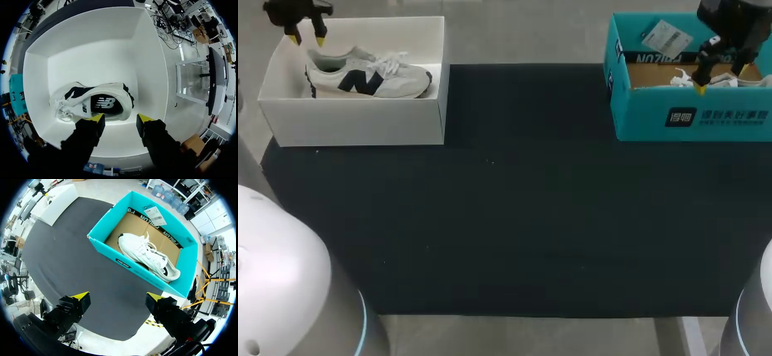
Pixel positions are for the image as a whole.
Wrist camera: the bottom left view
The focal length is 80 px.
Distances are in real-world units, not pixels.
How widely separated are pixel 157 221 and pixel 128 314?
483 mm

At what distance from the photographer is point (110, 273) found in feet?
1.11

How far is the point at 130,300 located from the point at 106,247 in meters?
0.27

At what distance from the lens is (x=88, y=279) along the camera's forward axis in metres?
0.33

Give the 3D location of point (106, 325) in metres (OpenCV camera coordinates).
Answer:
(-0.063, 0.306, 0.314)

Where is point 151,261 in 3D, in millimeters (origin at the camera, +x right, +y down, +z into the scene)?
(113, -15, 248)

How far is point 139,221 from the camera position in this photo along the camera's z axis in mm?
361

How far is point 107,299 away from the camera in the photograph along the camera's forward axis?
1.071ft

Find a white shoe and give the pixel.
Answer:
(149, 256)

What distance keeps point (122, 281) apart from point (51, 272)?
39.0 cm

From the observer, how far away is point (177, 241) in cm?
33.2

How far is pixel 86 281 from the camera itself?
0.33m

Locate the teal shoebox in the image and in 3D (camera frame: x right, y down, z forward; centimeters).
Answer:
(111, 249), at (-1.7, -3.9, 18.8)

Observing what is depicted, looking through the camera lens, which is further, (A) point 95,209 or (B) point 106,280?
(A) point 95,209

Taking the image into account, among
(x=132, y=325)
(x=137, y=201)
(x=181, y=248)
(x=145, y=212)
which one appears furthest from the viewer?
(x=181, y=248)

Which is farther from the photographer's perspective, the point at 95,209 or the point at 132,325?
the point at 95,209

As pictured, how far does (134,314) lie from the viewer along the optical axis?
0.33 metres

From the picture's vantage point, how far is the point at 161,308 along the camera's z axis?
0.230 ft

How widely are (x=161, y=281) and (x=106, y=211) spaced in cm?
43.3
